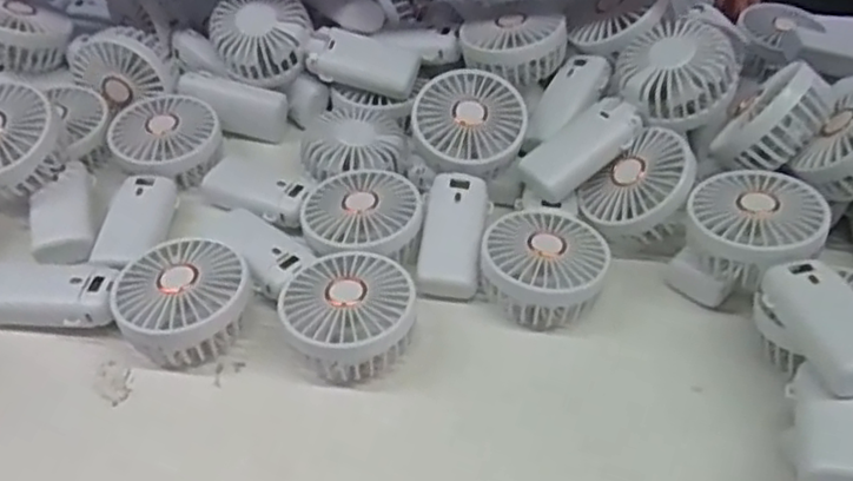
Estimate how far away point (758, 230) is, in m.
0.495
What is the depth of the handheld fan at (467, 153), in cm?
58.7
